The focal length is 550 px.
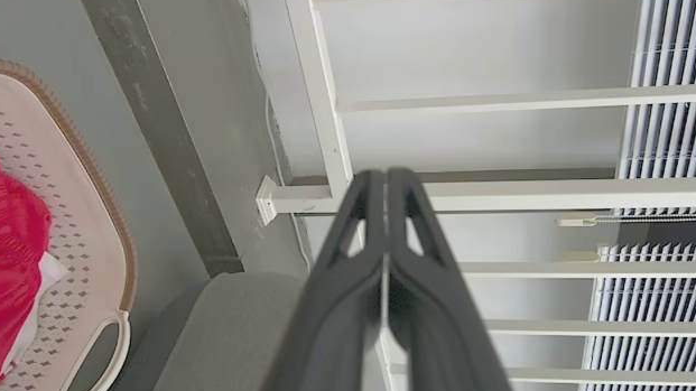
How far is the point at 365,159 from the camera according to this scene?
1184mm

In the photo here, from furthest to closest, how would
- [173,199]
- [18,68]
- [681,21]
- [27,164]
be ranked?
[173,199] → [681,21] → [27,164] → [18,68]

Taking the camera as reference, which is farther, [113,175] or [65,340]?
[113,175]

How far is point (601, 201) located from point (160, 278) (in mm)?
745

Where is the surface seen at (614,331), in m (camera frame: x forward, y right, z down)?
(1.155, 0.563, 0.286)

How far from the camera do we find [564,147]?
109.1cm

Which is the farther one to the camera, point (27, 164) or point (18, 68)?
point (27, 164)

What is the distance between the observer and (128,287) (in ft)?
1.84

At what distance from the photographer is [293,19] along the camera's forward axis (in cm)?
80.2

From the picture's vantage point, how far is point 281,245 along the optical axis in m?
1.18

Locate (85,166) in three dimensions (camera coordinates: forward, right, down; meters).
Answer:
(0.509, -0.241, -0.027)

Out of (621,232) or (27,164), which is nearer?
(27,164)

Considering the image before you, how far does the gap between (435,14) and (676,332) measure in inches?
32.23

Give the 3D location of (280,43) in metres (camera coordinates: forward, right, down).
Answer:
(1.080, -0.133, -0.304)

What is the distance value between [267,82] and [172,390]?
2.194 feet

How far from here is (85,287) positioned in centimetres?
56.2

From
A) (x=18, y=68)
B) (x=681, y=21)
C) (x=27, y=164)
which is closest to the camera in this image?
(x=18, y=68)

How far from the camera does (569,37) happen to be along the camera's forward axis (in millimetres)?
994

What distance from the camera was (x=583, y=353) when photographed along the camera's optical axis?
1.28 meters

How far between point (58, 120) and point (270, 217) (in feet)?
2.08

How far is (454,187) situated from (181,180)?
0.48 meters

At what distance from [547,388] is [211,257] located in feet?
2.99

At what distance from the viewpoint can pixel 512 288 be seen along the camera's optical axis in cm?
128.1
